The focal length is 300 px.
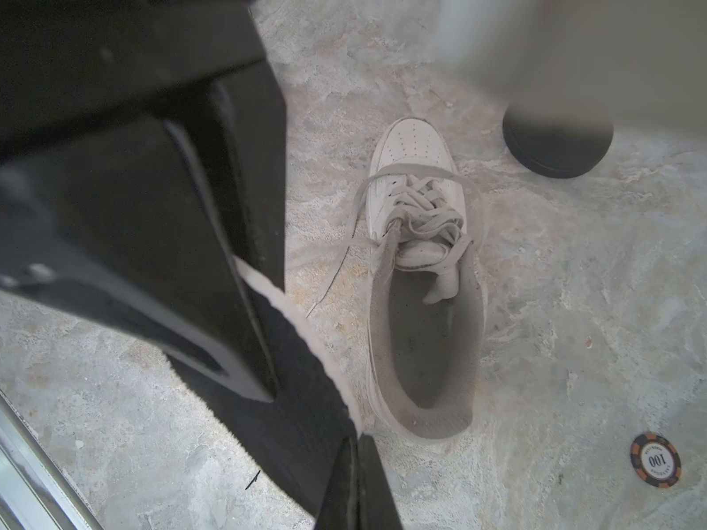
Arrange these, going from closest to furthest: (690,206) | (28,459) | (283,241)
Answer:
1. (283,241)
2. (28,459)
3. (690,206)

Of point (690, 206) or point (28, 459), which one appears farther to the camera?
point (690, 206)

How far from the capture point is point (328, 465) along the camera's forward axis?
0.101 metres

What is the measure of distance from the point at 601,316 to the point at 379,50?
0.394 meters

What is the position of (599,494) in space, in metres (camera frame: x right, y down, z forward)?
(0.215, 0.187, 0.248)

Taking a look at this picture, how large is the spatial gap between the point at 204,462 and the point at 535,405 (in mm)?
310

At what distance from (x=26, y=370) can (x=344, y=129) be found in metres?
0.411

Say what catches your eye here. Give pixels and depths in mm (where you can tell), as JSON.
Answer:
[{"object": "poker chip", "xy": [656, 460], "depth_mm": 254}, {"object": "shoe", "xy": [424, 299]}]

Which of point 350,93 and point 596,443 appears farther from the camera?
point 350,93

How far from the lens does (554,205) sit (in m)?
0.333

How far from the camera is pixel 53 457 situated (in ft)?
0.883

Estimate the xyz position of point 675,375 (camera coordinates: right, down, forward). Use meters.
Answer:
(0.307, 0.098, 0.276)

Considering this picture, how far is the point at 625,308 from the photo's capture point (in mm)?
296

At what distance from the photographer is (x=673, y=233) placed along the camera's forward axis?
0.319 metres

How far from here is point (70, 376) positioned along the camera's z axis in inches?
11.46

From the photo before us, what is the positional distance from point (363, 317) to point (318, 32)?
368 millimetres

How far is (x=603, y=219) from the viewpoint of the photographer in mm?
327

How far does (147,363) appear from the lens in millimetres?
293
